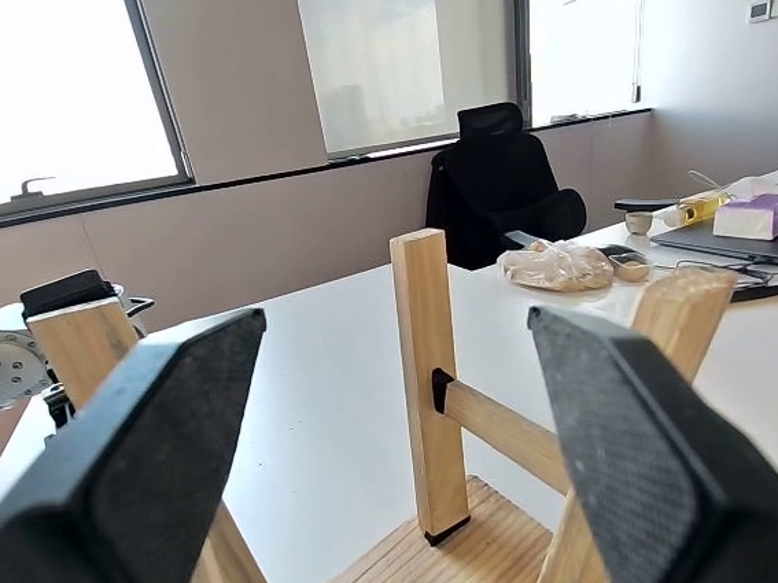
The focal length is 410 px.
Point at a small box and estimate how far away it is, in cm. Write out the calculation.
Position in the image: (766, 217)
Edges: (757, 196), (757, 239)
Apparent size = 239 - 196 = 43 px
Actual size ≈ 7.7 cm
Distance from the camera = focal length · actual size / apparent size = 410 · 7.7 / 43 = 73.4 cm
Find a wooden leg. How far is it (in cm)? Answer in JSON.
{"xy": [417, 254], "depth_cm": 24.5}
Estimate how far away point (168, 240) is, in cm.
133.6
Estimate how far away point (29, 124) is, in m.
1.212
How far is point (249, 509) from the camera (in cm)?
37.2
